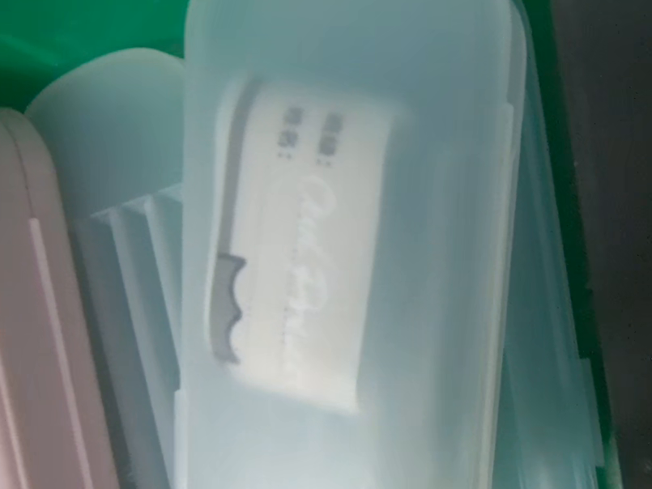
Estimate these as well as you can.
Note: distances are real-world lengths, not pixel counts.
<question>How far is it from the spot at pixel x=76, y=380 over to the spot at pixel x=256, y=308?</question>
<answer>0.063m</answer>
<question>How far is it from the spot at pixel x=196, y=399 over to the spot at pixel x=313, y=406?</question>
<answer>0.032m</answer>
<question>How far is it from the spot at pixel x=131, y=478 over to the spot at pixel x=330, y=85?</question>
<answer>0.121m</answer>
<question>Is the distance from the camera to the spot at pixel x=76, y=380 smaller than the distance from the camera to the spot at pixel x=256, y=308?</question>
<answer>nope</answer>
<question>What's the range from the camera to the spot at pixel x=585, y=406?</question>
<answer>0.110m</answer>
<question>What depth would a depth sensor at the camera report for the spot at pixel x=330, y=85?</question>
<answer>0.126m</answer>
<question>The spot at pixel x=131, y=478 closer than 0.29m to the lens?</question>
<answer>yep</answer>
<question>Does the spot at pixel x=196, y=399 fall at a range of less than 0.2m from the camera?</question>
<answer>yep</answer>
